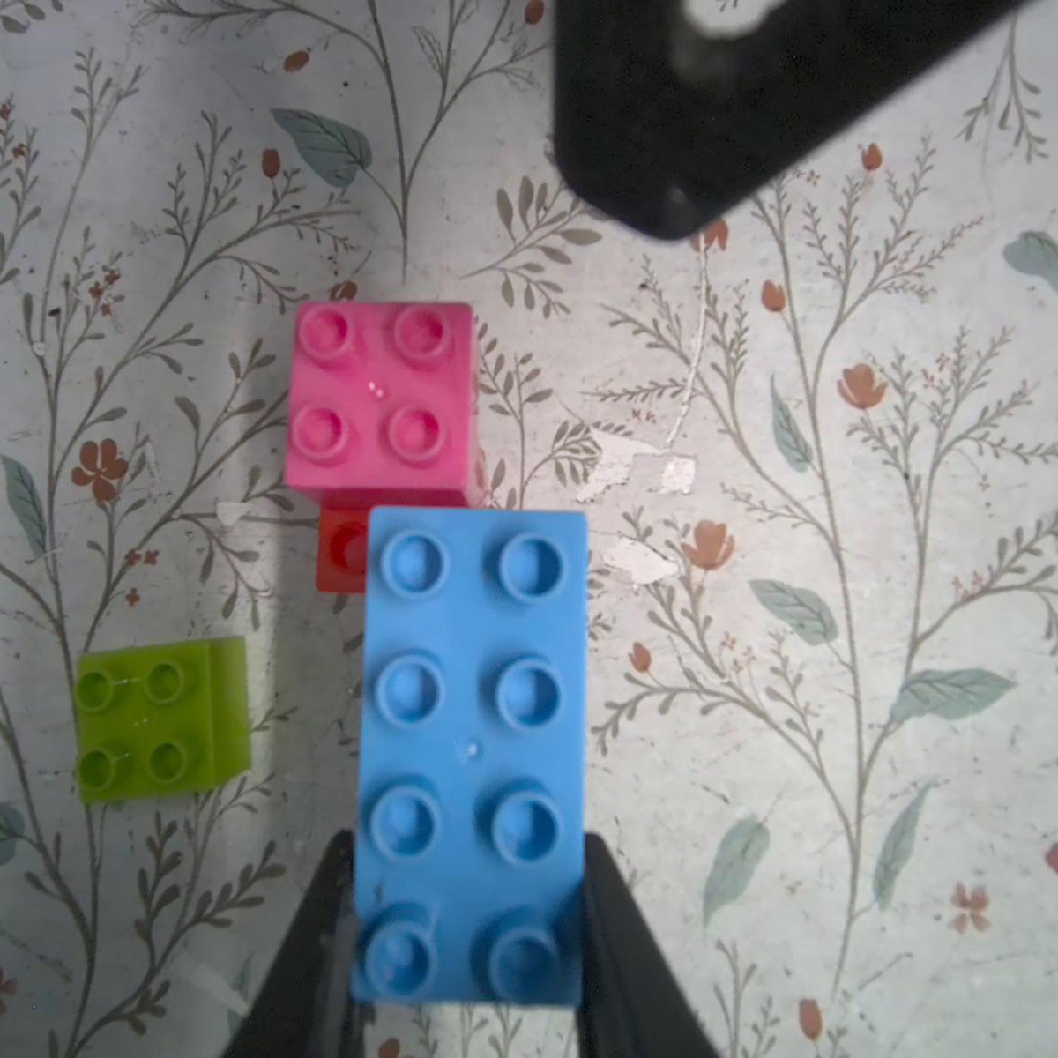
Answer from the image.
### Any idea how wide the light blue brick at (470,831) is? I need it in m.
0.030 metres

